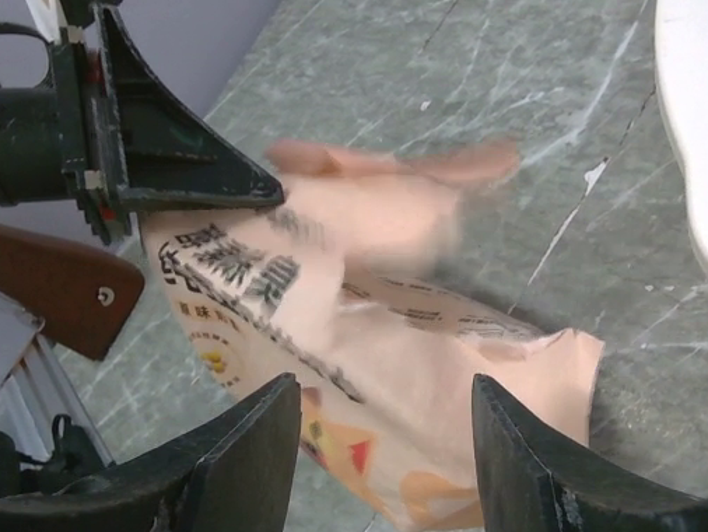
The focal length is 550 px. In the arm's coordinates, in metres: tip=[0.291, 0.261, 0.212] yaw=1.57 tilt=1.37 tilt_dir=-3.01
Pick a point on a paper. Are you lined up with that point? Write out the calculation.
Paper: at (304, 287)
Going straight down, the gripper lands at: (587, 489)
Offset right in the picture ≈ -0.052 m
Offset up in the picture ≈ 0.055 m
Picture right, in the arm's axes = (cos(yaw), sin(yaw)) = (cos(1.57), sin(1.57)) = (0.001, 1.000)
Picture up, in the arm's axes = (-sin(yaw), cos(yaw)) = (-1.000, 0.001)
Move = offset right · picture right + offset up · picture up = -0.052 · (0.001, 1.000) + 0.055 · (-1.000, 0.001) = (-0.055, -0.052) m
Goal = tip + move = (0.291, 0.261) + (-0.055, -0.052) = (0.236, 0.209) m
Distance to move = √((-0.055)² + (-0.052)²) = 0.076 m
Lined up (within 0.02 m)? 0.076 ≥ 0.02, so no
